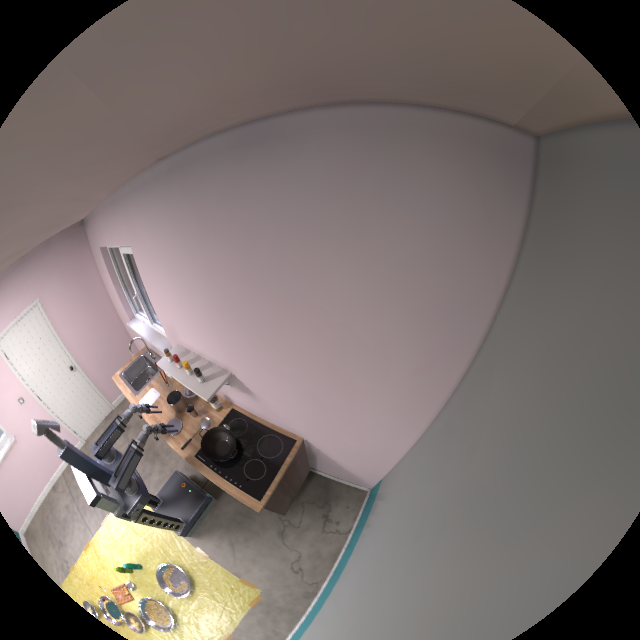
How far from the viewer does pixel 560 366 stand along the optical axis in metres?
0.175

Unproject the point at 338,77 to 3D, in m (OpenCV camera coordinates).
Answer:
(0.029, -0.379, 0.203)

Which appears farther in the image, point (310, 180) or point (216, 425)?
point (216, 425)

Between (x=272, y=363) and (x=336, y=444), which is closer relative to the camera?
(x=272, y=363)

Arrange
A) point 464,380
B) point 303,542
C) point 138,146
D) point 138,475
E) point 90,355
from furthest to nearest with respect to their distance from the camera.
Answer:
1. point 90,355
2. point 303,542
3. point 138,475
4. point 464,380
5. point 138,146

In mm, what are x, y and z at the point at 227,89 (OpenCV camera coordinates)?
(-151, -376, 204)

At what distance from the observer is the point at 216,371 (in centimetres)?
127.3

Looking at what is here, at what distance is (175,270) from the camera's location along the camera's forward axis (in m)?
0.944

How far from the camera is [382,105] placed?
0.998 feet

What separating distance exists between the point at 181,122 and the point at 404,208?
547mm

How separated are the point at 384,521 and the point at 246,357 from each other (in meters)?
1.083

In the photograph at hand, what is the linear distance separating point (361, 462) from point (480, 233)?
4.942 ft

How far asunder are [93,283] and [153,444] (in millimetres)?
2215

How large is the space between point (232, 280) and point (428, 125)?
78.4 centimetres

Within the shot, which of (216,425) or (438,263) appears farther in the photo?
(216,425)

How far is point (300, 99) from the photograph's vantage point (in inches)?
11.89

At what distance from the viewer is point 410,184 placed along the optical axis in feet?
1.286

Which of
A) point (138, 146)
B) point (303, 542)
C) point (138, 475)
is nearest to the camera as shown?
point (138, 146)

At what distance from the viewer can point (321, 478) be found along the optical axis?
1.889 metres

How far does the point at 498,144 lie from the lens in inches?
9.76

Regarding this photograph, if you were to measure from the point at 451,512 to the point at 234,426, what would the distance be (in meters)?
1.535

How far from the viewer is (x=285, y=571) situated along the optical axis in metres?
1.068

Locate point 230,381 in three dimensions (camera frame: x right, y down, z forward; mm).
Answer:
(-596, 410, 1379)
